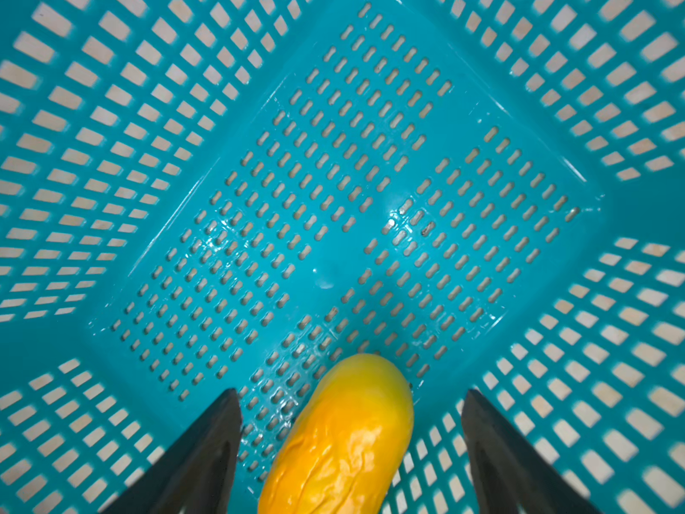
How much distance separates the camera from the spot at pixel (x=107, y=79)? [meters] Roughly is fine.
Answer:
0.12 meters
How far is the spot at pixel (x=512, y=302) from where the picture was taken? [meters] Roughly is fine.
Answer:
0.16 meters
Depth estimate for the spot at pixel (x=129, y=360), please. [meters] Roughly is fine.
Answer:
0.20 meters
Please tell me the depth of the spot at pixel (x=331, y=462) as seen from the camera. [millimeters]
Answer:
134 millimeters
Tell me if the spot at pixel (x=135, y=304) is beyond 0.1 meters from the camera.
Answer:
Yes
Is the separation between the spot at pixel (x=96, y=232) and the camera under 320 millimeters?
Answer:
Yes
